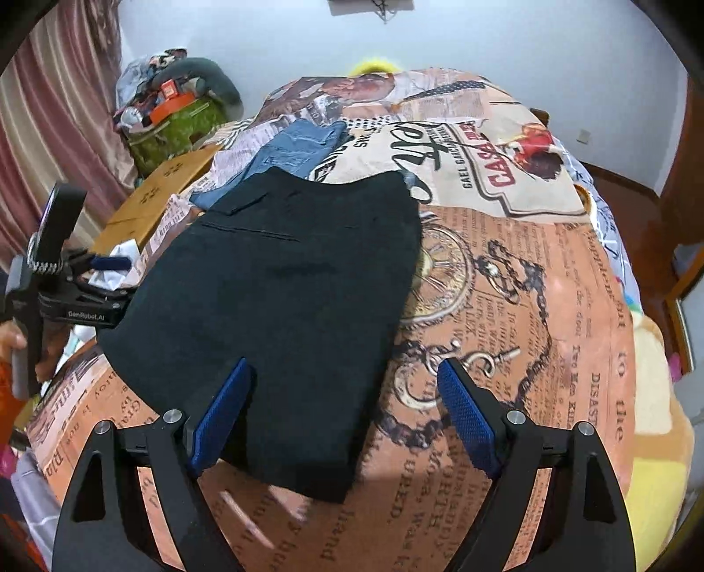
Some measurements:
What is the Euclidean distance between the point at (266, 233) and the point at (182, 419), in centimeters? 15.7cm
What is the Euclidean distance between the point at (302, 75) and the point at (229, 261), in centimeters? 154.6cm
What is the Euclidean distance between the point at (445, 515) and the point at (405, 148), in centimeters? 40.2cm
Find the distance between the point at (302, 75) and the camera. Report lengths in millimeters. 1157mm
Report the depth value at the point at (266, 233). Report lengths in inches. 7.8in
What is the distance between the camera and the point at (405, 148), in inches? 13.5in
